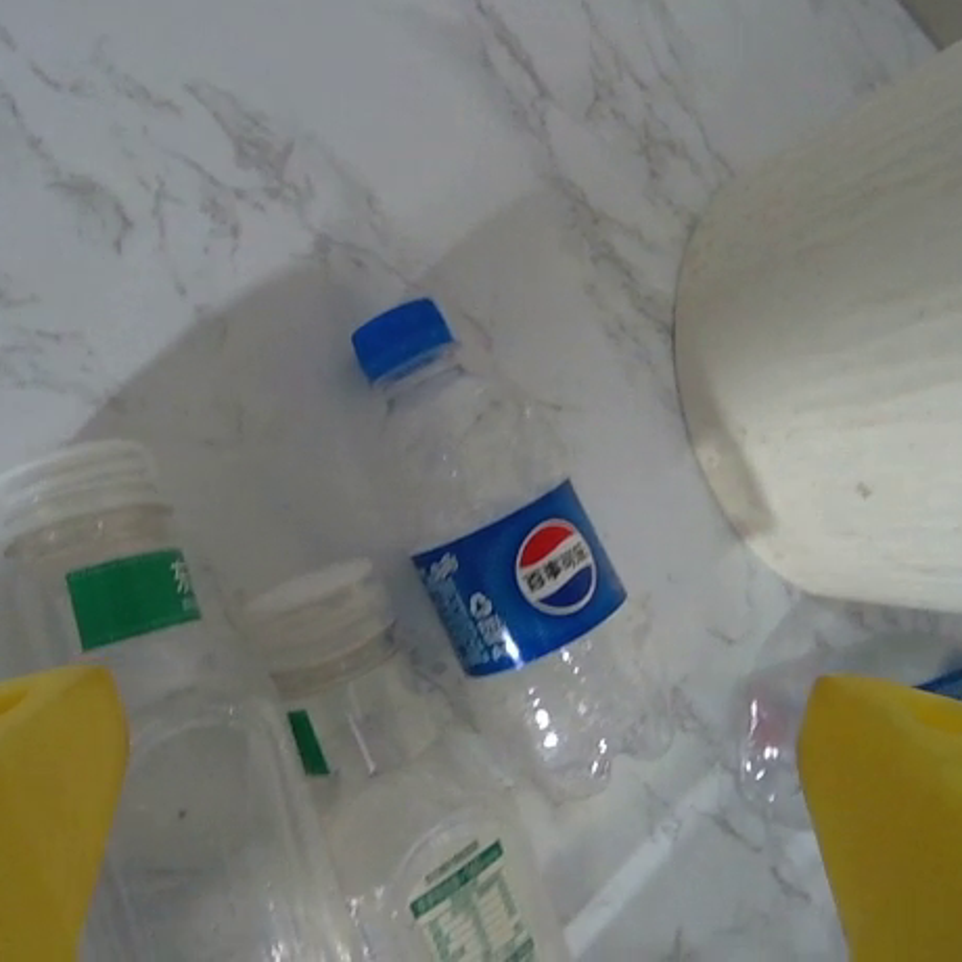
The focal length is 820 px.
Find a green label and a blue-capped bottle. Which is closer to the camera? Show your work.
Green label: at (128, 597), depth: about 18.9 cm
Blue-capped bottle: at (509, 555), depth: about 23.4 cm
Depths: 18.9 < 23.4
Closer to the camera: green label
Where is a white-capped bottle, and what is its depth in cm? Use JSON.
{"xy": [216, 873], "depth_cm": 18.1}
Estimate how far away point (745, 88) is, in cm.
40.1
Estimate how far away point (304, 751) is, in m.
0.21
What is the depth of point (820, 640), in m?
0.38
